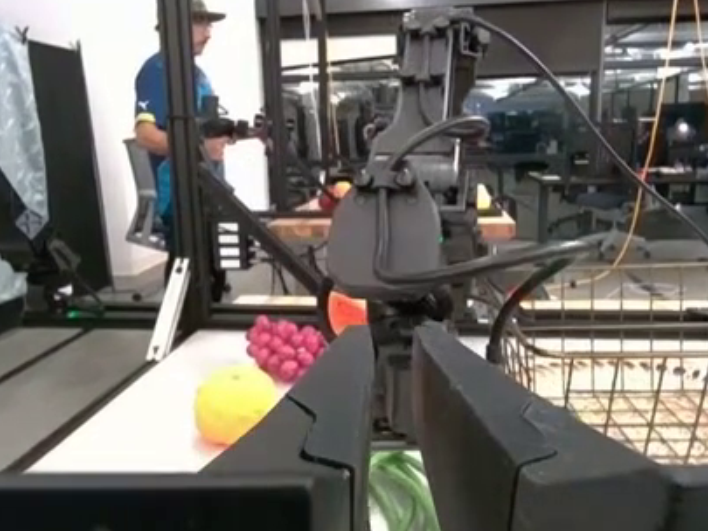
Tell me how far into the scene the point at (432, 186) sits, measured from the camera. Tell me briefly.
Estimated at 0.36 m.
If I'm looking through this camera, how far away is the point at (240, 35)? Tell me briefly.
It's about 3.92 m away.
Distance from camera: which is greater, the point at (58, 117) or the point at (633, 30)? Tell me briefly.
The point at (633, 30) is more distant.
